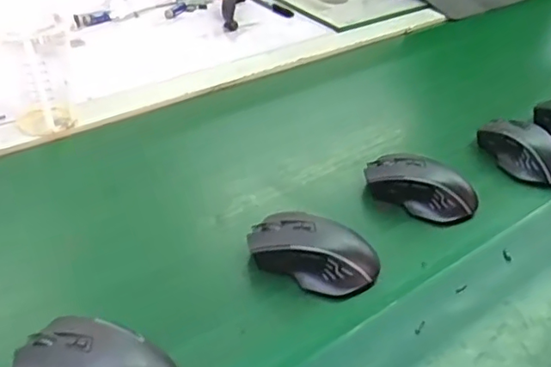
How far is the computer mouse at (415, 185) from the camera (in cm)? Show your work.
Edge pixels: (368, 163), (475, 213)
Physical size: about 12.3 cm
Size in pixels = sqrt((475 - 368)^2 + (213 - 163)^2) = 118 px
Focal length: about 600 px
Distance = focal length * physical size / size in pixels = 600 * 12.3 / 118 = 62.5 cm
